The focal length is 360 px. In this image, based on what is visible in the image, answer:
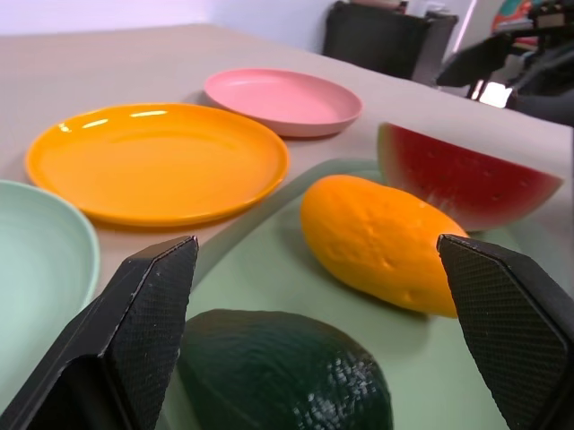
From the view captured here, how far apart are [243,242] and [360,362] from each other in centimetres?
13.2

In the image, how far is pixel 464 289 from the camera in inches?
3.52

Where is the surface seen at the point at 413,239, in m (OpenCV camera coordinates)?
(0.059, 0.011, 0.165)

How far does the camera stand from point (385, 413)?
0.101 meters

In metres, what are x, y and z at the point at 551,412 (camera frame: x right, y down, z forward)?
(0.046, 0.034, 0.061)

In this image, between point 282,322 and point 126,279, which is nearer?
point 126,279

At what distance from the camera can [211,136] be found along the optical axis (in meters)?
0.338

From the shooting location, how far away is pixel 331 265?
0.599 ft

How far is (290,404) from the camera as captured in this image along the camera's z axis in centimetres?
9.2

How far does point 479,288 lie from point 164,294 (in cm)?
7.2

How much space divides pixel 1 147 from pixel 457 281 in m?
0.346

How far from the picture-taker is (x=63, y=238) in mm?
187

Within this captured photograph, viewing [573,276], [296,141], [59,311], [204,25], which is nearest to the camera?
[59,311]

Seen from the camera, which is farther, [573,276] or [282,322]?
[573,276]

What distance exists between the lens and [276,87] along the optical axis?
19.43 inches

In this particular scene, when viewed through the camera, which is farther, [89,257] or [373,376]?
[89,257]

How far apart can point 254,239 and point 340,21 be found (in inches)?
41.06

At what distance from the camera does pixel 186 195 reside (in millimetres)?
259

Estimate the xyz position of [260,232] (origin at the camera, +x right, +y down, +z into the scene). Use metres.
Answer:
(-0.018, 0.010, 0.237)

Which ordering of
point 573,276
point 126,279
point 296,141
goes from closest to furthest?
1. point 126,279
2. point 573,276
3. point 296,141

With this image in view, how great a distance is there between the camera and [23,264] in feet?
0.613

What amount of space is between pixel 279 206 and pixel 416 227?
0.120 meters
